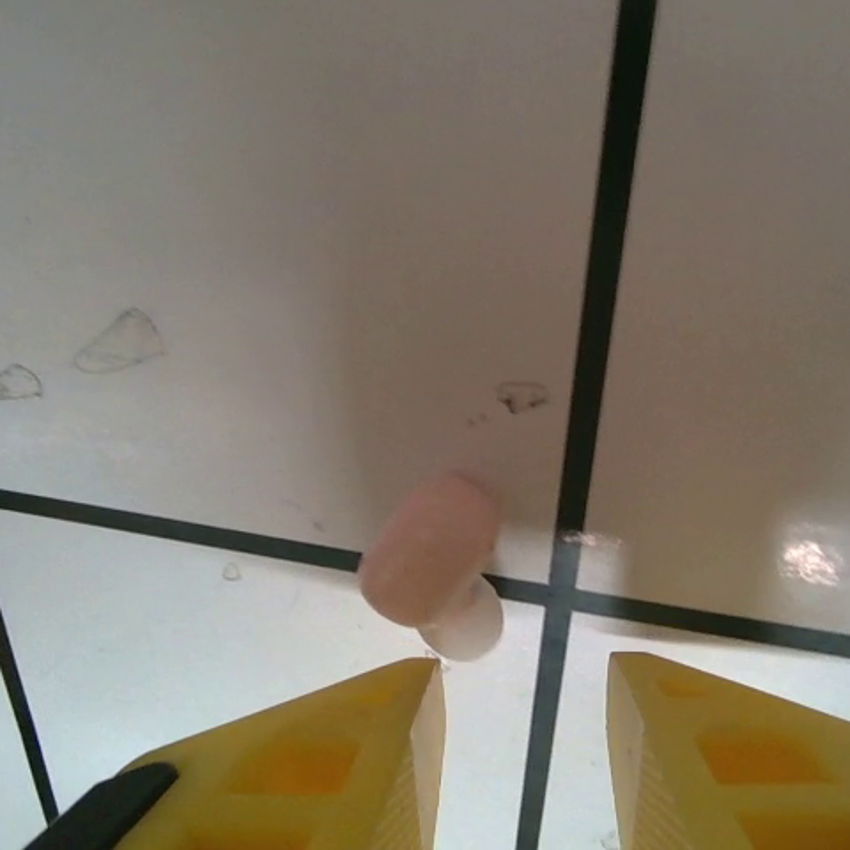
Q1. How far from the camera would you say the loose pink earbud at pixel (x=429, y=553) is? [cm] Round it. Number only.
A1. 10

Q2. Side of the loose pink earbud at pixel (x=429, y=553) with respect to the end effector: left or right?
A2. left

